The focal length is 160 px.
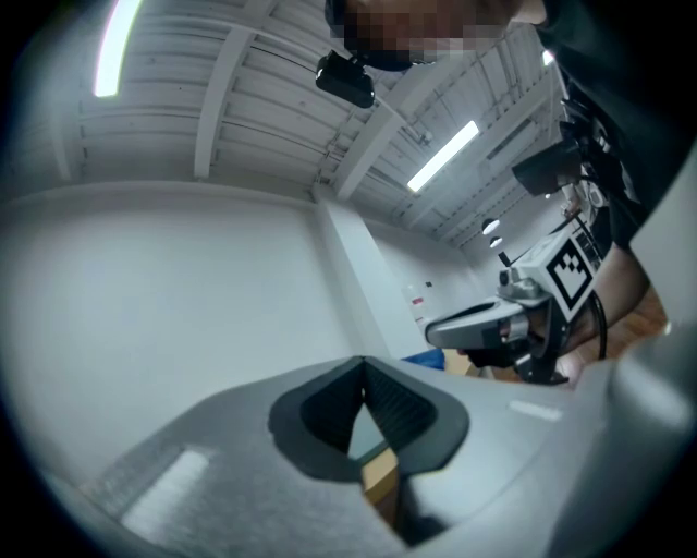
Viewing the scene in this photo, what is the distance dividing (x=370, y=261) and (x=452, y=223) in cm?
383.6

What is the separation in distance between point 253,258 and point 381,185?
2.263 meters

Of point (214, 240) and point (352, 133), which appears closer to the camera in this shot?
point (214, 240)

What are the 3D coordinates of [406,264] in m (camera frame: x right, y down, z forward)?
(0.932, -0.221, 2.645)

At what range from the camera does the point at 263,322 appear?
3.381 feet

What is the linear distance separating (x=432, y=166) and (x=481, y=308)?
2150 millimetres

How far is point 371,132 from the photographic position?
142.7 cm

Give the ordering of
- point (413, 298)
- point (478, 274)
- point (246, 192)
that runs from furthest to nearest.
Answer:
point (478, 274) → point (413, 298) → point (246, 192)

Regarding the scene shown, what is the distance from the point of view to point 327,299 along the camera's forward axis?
1.415 m

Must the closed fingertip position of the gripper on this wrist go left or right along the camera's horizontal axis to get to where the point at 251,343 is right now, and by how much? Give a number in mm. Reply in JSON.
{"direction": "left", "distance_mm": 648}

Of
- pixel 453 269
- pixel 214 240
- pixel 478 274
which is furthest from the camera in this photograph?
pixel 478 274

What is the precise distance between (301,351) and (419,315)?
1308mm

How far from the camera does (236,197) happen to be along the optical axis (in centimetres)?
136.2

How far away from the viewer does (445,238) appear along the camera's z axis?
4.523 m

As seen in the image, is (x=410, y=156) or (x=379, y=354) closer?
(x=379, y=354)

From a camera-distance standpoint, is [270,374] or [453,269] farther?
[453,269]

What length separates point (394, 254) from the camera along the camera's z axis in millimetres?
2585

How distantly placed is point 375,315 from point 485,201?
453.5cm

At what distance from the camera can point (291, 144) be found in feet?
4.718

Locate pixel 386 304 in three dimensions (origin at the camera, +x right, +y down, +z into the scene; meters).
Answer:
(0.315, 0.242, 1.431)

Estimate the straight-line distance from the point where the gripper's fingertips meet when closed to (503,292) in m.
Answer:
0.194

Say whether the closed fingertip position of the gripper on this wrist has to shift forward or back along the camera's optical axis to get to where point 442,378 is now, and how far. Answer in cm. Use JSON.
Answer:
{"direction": "back", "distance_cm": 4.7}

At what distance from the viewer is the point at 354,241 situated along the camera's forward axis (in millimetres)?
1687

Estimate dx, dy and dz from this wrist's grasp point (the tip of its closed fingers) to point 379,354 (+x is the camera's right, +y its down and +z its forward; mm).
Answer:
(223, 569, 1128)

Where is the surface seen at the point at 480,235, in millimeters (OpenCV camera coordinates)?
(4217, -1351, 4429)

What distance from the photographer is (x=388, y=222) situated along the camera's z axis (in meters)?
2.940

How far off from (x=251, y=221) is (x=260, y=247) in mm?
309
